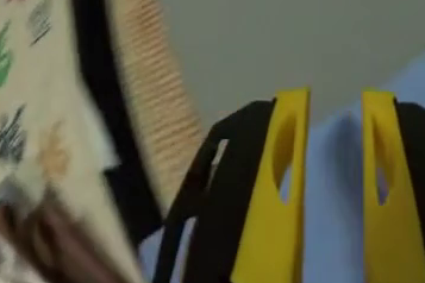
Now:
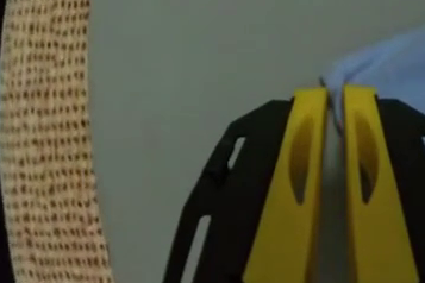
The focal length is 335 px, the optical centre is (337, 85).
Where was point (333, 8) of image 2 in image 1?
[356, 82]
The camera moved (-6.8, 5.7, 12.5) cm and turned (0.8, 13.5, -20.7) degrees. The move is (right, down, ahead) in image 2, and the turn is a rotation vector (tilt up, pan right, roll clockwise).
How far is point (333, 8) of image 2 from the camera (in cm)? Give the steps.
Match in image 1: (356, 82)
Lens distortion: small
Corrected for the turn = (356, 82) rotated by (-0.8, -13.5, 20.7) degrees = (277, 79)
Disparity in y = 79 - 8 = 71 px
Pixels from centre = 79 - 85 = -6 px
Depth = (focal length * move down - pixels from centre * move ahead) / disparity = (335 * 5.7 - (-6) * 12.5) / 71 = (1909.5 - (-75)) / 71 = 1984.5 / 71 = 28.0 cm
